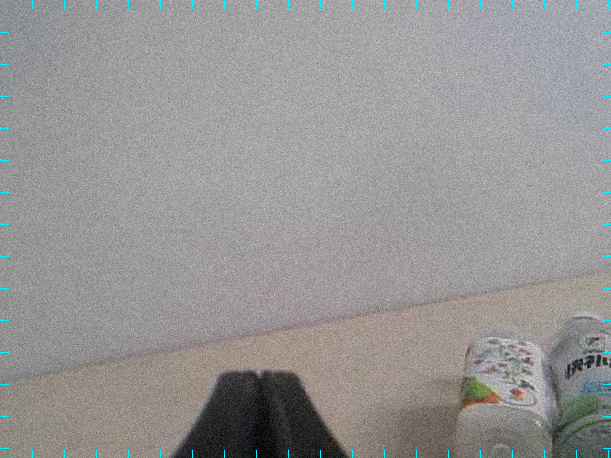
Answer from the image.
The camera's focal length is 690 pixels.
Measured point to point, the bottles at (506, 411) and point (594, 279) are 18.3 in apart.
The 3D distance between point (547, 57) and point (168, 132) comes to 16.3 in.
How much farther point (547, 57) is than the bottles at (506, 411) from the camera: 11.7 in.
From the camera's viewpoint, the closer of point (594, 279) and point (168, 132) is point (168, 132).
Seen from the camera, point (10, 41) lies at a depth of 22.8 in.
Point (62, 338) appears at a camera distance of 26.8 in.
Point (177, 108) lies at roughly 25.5 in from the camera.
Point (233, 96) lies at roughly 26.1 in from the camera.
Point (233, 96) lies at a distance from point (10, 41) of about 8.0 in.
